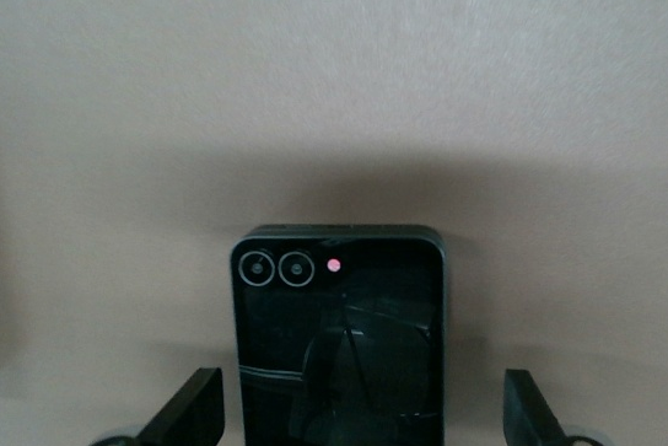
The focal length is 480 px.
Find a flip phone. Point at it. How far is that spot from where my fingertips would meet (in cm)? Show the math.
Where the fingertips would meet: at (364, 380), depth ≈ 16.4 cm
Flip phone: at (340, 342), depth ≈ 15.0 cm
Ahead = object depth − fingertip depth = 15.0 − 16.4 = -1.4 cm
Right of the fingertips ≈ -0.7 cm
Down from the fingertips ≈ -1.8 cm
Total distance = √(ahead² + right² + down²) = √((-1.4)² + (-0.7)² + (-1.8)²) = 2.4 cm
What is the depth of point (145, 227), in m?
0.165
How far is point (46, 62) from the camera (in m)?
0.155
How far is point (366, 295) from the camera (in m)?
0.147
